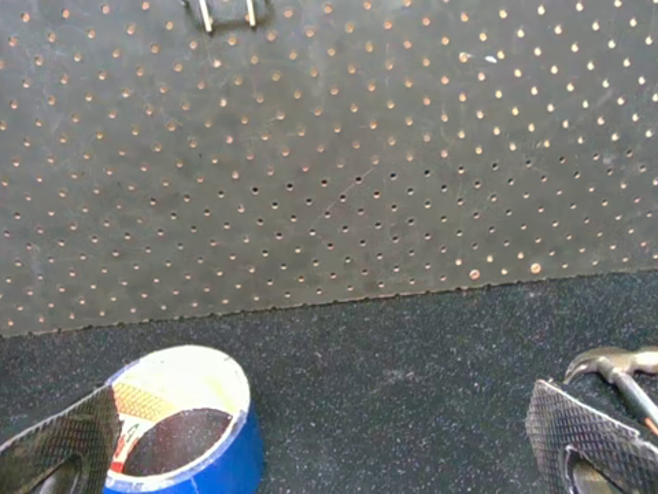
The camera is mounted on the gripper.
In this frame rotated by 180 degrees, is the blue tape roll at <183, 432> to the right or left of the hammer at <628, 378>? Right
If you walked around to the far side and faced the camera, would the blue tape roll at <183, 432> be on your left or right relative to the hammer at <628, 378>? Right
